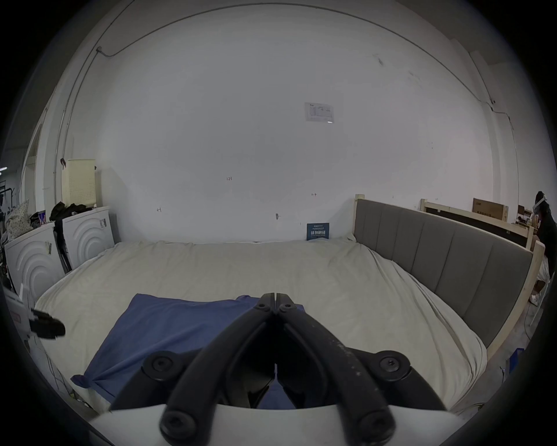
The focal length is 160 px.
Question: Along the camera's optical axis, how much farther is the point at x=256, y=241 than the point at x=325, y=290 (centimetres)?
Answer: Approximately 64.8 cm

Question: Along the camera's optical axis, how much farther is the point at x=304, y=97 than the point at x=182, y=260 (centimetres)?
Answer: Approximately 16.9 cm

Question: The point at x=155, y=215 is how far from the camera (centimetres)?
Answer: Approximately 113.4 cm

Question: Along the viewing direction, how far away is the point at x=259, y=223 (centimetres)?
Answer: Approximately 119.2 cm

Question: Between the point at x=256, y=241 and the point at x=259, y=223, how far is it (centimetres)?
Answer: Approximately 14.3 cm

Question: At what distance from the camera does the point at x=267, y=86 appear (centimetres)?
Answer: Approximately 96.0 cm

